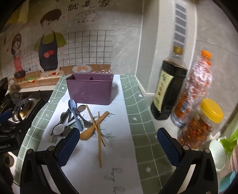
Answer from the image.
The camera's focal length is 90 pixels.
I'm trying to figure out if the spot at (104, 129) or the purple holder near (89, 91) is closer to the camera. Which?
the spot at (104, 129)
How far from the purple holder near (89, 91) is the wooden spoon near (93, 128)?
14.5 cm
What's the range from the camera to the wooden spoon near (93, 128)?
26.2 cm
The spot at (94, 34) — depth?
36.3 cm
